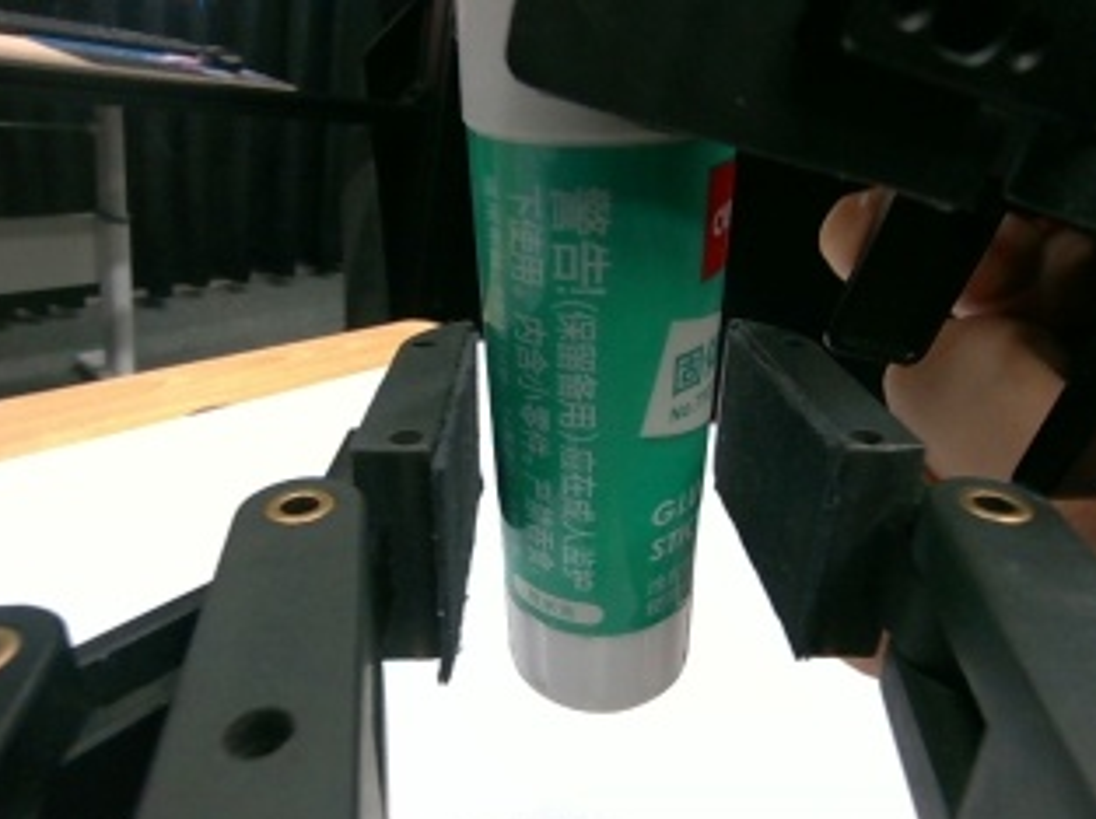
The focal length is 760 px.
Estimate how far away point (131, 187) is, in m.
1.976
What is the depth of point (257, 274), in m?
2.439
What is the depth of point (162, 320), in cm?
208.7
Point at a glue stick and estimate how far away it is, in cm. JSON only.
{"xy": [600, 194], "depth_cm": 6.7}
